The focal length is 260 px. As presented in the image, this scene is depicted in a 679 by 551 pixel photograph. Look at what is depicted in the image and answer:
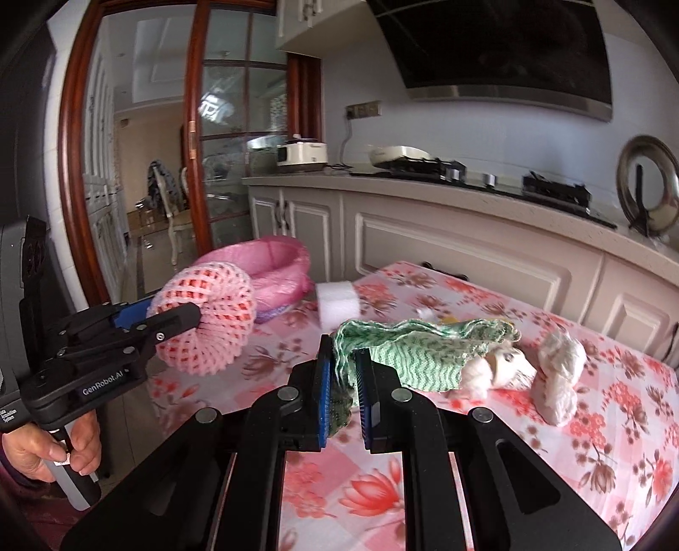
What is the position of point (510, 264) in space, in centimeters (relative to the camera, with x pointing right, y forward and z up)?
(36.8, 48.5, 3.5)

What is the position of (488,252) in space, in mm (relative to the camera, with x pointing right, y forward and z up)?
(329, 522, 62)

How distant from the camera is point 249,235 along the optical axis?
1621 millimetres

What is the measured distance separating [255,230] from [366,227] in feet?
2.731

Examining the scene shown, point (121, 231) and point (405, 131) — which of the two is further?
point (121, 231)

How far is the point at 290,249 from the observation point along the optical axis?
575 millimetres

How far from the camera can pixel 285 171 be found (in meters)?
1.338

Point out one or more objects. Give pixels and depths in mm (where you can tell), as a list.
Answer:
- foam block (338,303): 400 mm
- table (594,445)
- green cloth (408,352)

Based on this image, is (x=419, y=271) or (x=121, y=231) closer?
(x=419, y=271)

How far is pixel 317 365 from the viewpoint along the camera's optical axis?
9.7 cm

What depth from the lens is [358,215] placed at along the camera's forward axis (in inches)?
30.90

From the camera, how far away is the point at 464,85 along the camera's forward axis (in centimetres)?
74.2

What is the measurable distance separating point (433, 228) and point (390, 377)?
58.3 centimetres

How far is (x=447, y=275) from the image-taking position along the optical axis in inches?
23.11

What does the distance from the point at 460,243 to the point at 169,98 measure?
5331mm

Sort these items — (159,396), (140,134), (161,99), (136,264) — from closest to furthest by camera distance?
(159,396)
(136,264)
(161,99)
(140,134)

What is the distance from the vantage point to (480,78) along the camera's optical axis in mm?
664

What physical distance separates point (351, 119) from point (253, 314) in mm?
1512
